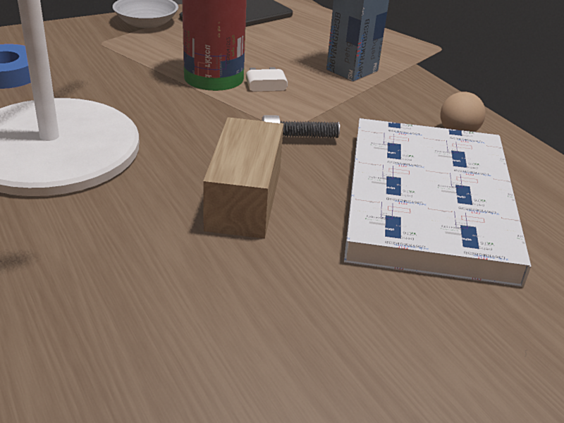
The depth of the book located at (434, 204) is 55.0 cm.
Relative to the camera, the ball located at (462, 112) sits at a depth of 65.9 cm.
The camera depth at the block located at (242, 178) is 51.6 cm.
Weighing the charger located at (266, 80) against the point at (276, 151) for camera distance, the nearer is the point at (276, 151).
From the lens, the point at (173, 40) is about 83.8 cm away.
When the point at (1, 178) and the point at (366, 319) are compared by distance to the camera, the closer is the point at (366, 319).
